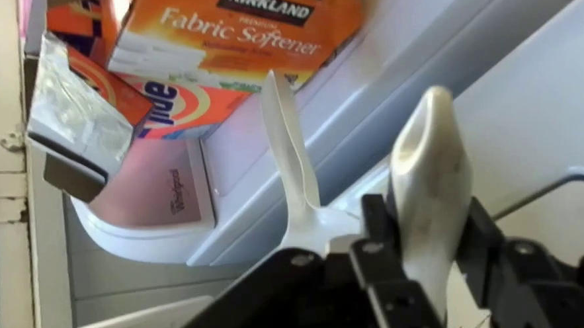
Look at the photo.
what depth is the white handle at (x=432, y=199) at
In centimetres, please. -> Its depth is about 14.4 cm.
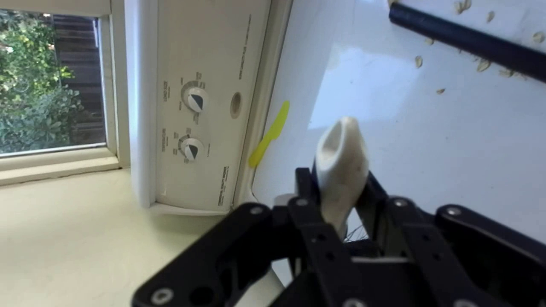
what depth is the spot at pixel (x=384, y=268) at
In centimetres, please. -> Its depth is about 9.3 cm.
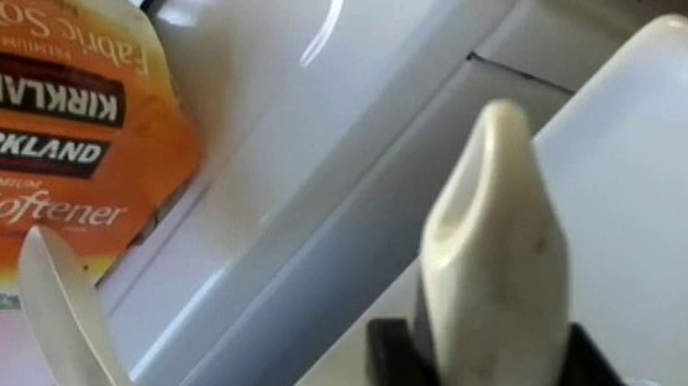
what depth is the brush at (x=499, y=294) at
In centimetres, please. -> Its depth is about 14.5 cm.
